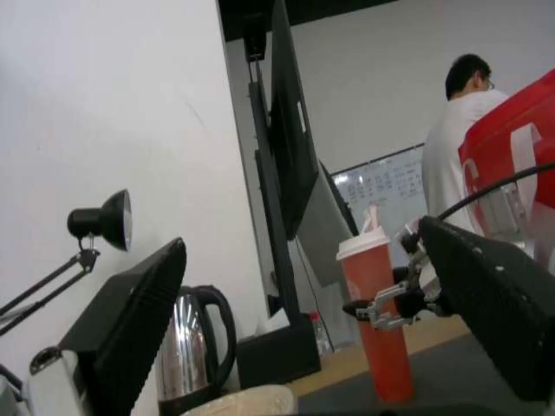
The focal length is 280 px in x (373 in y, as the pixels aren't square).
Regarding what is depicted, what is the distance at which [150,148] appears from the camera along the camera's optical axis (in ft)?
2.92

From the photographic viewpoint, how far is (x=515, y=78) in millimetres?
2992

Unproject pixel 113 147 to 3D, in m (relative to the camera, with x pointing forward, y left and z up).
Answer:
(0.886, 0.524, 0.153)

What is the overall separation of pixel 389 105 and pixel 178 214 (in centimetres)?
269.0

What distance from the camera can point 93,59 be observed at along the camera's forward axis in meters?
0.91

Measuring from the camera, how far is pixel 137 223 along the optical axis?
86.7 centimetres

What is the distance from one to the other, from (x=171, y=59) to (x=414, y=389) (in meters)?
0.94

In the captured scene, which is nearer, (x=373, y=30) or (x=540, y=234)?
(x=540, y=234)

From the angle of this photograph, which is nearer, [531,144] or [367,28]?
[531,144]

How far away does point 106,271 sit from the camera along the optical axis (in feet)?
2.80

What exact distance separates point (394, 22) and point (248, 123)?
1824 millimetres

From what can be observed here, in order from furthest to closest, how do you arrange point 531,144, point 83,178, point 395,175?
point 395,175 → point 83,178 → point 531,144

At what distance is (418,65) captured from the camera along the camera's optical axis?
300.9cm

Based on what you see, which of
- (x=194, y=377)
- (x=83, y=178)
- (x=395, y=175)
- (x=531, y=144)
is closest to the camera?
(x=531, y=144)

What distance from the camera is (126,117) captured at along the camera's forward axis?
0.90 meters

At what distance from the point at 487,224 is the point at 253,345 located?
0.54 m

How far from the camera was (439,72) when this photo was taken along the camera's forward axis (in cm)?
300.0

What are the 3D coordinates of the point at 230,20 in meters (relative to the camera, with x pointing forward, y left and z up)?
(3.074, 0.524, 1.581)

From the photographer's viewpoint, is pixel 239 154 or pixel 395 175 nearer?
pixel 239 154

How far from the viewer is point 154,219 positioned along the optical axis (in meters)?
0.87

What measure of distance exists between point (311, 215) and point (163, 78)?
119.9 cm

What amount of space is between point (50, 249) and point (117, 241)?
0.36m

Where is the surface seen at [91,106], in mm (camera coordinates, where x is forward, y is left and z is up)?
(896, 603, 255)
